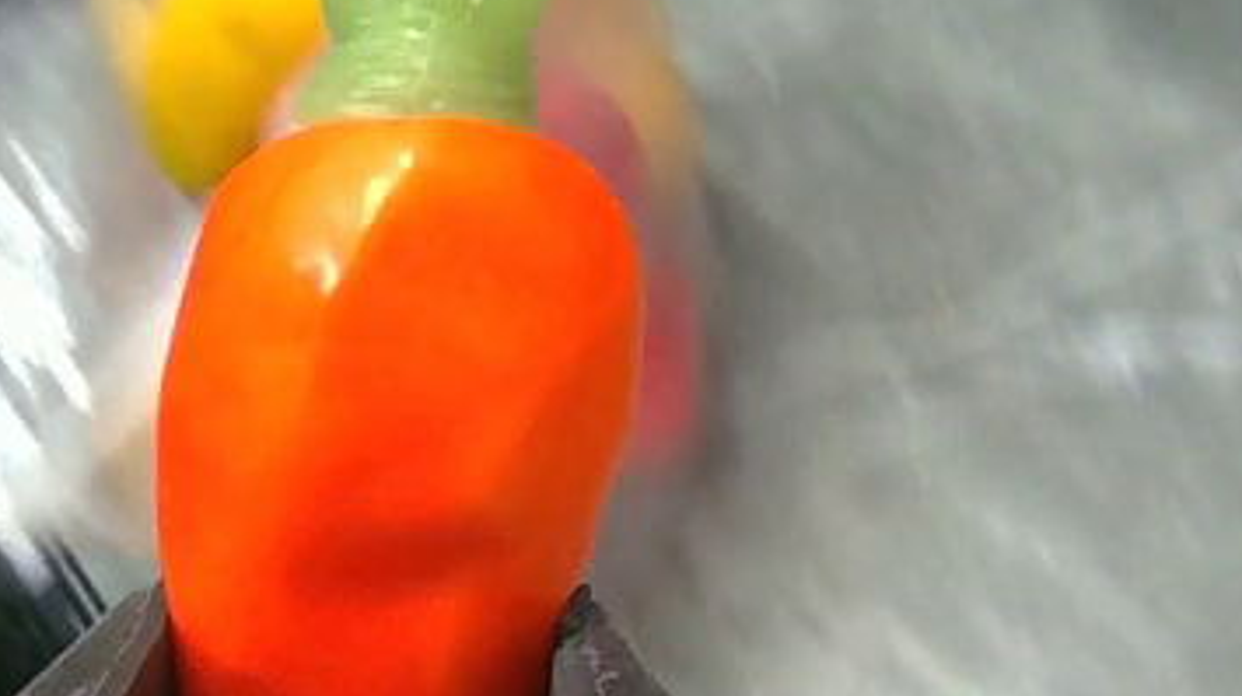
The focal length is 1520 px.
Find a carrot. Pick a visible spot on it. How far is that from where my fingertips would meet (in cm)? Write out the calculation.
Where the fingertips would meet: pixel (367, 632), depth ≈ 14.9 cm
Carrot: pixel (414, 299), depth ≈ 12.1 cm
Forward = object depth - fingertip depth = 12.1 - 14.9 = -2.8 cm
Right of the fingertips ≈ 0.5 cm
Down from the fingertips ≈ -3.0 cm
Distance = √(forward² + right² + down²) = √((-2.8)² + 0.5² + (-3.0)²) = 4.1 cm
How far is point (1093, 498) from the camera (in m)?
0.384
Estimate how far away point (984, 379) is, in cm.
40.8
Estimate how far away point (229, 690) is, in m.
0.128
